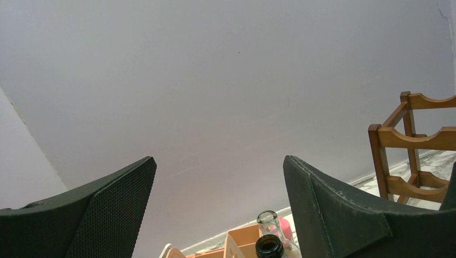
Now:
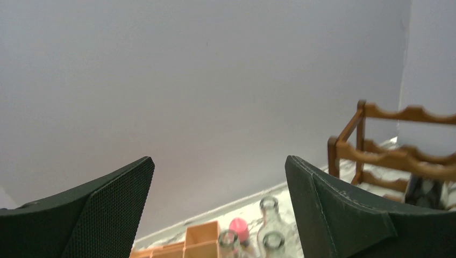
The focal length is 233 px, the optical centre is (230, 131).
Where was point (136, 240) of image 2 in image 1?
[180, 250]
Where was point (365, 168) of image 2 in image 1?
[423, 170]
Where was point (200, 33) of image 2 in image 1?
[232, 43]
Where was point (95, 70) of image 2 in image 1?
[144, 83]
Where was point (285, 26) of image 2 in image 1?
[312, 29]
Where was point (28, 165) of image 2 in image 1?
[90, 171]
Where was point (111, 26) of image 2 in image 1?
[157, 45]
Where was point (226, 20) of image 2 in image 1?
[255, 29]
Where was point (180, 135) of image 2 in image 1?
[219, 140]
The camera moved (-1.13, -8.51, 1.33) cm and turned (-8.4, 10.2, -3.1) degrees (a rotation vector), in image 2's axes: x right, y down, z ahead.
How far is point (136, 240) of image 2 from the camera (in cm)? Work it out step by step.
Match in image 1: (180, 250)
Lens distortion: small
Corrected for the turn = (180, 250) rotated by (8.4, -10.2, 3.1) degrees = (133, 211)
Disparity in y = 211 − 240 = -29 px
Pixels from centre = 211 − 131 = 80 px
Depth = (focal length × move down − pixels from centre × move ahead) ÷ disparity = (233 × (-8.51) − 80 × 1.33) ÷ (-29) = (-1982.83 − 106.4) ÷ (-29) = -2089.23 ÷ (-29) = 72.0 cm
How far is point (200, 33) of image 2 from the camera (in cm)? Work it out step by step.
Match in image 1: (232, 43)
Lens distortion: small
Corrected for the turn = (232, 43) rotated by (8.4, -10.2, 3.1) degrees = (195, -1)
Disparity in y = -1 − 33 = -34 px
Pixels from centre = -1 − 131 = -132 px
Depth = (focal length × move down − pixels from centre × move ahead) ÷ disparity = (233 × (-8.51) − (-132) × 1.33) ÷ (-34) = (-1982.83 − (-175.56)) ÷ (-34) = -1807.27 ÷ (-34) = 53.2 cm
